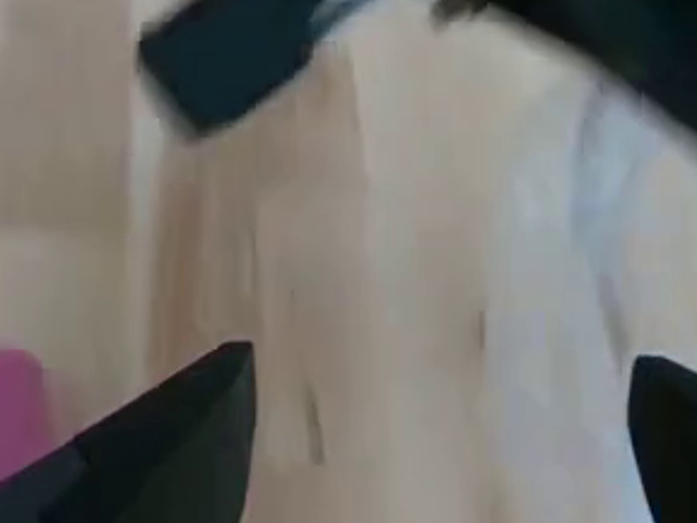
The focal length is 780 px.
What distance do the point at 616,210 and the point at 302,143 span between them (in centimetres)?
13.8

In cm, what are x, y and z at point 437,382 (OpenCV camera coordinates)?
(3.2, 4.2, 27.6)

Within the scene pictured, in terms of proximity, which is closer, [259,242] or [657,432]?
[657,432]

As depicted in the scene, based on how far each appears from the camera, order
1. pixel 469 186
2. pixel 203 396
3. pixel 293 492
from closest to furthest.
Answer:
pixel 203 396
pixel 293 492
pixel 469 186

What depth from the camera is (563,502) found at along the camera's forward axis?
0.271 m

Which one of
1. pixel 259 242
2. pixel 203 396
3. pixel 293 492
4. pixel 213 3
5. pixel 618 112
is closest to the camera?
pixel 203 396

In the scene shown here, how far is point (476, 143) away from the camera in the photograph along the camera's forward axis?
32.4cm

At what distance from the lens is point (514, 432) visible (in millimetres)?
277

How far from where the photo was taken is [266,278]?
27.3 centimetres

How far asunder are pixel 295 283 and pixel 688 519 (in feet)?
0.650

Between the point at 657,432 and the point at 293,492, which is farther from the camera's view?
the point at 293,492

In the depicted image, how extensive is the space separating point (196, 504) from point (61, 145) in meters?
0.219

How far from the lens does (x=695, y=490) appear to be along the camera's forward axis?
8.6cm

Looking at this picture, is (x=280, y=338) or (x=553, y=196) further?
(x=553, y=196)

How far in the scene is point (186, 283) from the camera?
0.265 metres

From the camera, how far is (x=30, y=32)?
0.935 ft

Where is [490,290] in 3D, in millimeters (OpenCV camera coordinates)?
(55, 11, 297)

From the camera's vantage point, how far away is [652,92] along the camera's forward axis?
0.161 metres

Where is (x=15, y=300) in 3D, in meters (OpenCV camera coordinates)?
(-0.103, 0.012, 0.247)

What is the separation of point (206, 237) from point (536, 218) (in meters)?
0.134

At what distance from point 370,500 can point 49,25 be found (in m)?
0.204

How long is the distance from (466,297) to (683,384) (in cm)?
20.1

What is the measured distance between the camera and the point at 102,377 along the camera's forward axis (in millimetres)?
245
